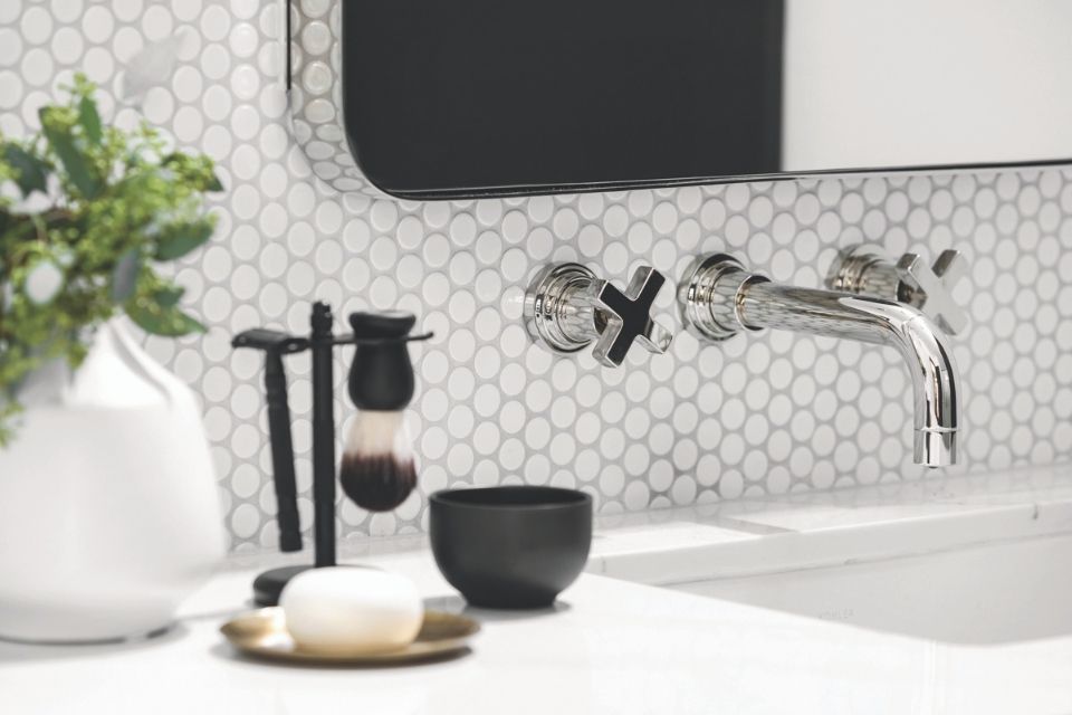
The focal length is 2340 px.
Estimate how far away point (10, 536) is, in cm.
117.0
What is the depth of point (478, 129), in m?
1.490
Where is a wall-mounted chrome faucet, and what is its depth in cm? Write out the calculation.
Location: (834, 316)
Opposite edges: (689, 269), (959, 394)
Size in pixels = √((959 - 689)² + (394 - 269)²) = 298 px
True size ≈ 19.2 cm
Distance = focal length × true size / size in pixels = 2340 × 19.2 / 298 = 150.8 cm
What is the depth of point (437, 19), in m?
1.466
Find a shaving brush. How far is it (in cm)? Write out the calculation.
Location: (379, 412)
Opposite edges: (376, 511), (383, 314)
Size in pixels = √((383 - 376)² + (511 - 314)²) = 197 px
True size ≈ 10.7 cm
Distance = focal length × true size / size in pixels = 2340 × 10.7 / 197 = 127.1 cm
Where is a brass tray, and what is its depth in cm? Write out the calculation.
Location: (285, 649)
Opposite edges: (220, 631), (468, 640)
Size in pixels = √((468 - 220)² + (640 - 631)²) = 248 px
True size ≈ 12.7 cm
Distance = focal length × true size / size in pixels = 2340 × 12.7 / 248 = 119.8 cm
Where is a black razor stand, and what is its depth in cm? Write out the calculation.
Location: (321, 441)
Opposite edges: (276, 604), (316, 303)
Size in pixels = √((316 - 276)² + (604 - 303)²) = 304 px
True size ≈ 16.7 cm
Distance = focal length × true size / size in pixels = 2340 × 16.7 / 304 = 128.5 cm
